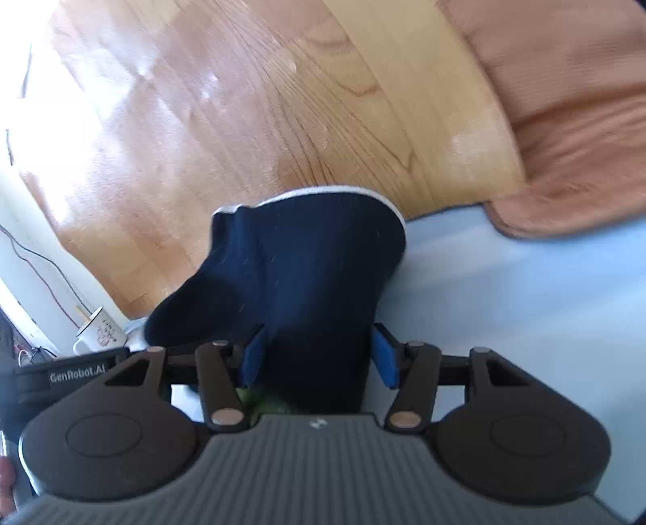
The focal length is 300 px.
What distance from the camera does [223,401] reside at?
63mm

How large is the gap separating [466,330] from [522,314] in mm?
39

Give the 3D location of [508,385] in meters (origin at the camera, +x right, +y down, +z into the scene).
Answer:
(0.055, 0.036, 0.068)

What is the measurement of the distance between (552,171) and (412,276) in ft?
0.606

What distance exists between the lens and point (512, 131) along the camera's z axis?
26.5 cm

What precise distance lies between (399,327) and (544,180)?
202 millimetres

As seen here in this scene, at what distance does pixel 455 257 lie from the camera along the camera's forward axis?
0.230 meters

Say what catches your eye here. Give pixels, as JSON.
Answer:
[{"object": "white mug", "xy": [99, 335]}]

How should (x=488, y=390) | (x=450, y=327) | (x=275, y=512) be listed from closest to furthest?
(x=275, y=512) < (x=488, y=390) < (x=450, y=327)

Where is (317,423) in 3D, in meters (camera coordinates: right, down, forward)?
(0.000, 0.033, 0.056)

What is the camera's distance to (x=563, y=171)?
0.208 m

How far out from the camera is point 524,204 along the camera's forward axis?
215 mm

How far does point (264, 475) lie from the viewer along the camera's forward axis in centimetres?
4.1

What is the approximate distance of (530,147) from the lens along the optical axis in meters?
0.257

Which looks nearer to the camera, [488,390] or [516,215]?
[488,390]

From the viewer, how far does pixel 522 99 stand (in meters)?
0.241

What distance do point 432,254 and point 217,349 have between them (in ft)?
0.696

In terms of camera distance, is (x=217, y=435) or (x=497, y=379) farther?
(x=497, y=379)
